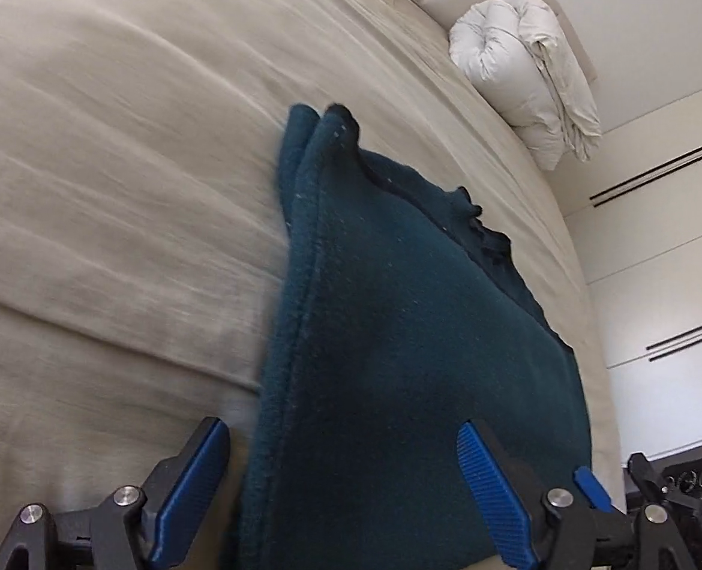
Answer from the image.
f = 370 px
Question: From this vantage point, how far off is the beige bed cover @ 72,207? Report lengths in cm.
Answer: 9.1 cm

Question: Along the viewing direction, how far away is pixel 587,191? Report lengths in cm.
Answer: 191.5 cm

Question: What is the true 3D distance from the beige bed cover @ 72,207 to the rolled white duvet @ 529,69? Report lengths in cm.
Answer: 132.3 cm

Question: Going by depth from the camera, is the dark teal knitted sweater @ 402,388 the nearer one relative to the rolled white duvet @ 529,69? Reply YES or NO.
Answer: YES

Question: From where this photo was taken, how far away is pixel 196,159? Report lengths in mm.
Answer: 138 mm

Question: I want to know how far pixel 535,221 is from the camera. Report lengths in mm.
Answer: 704 mm

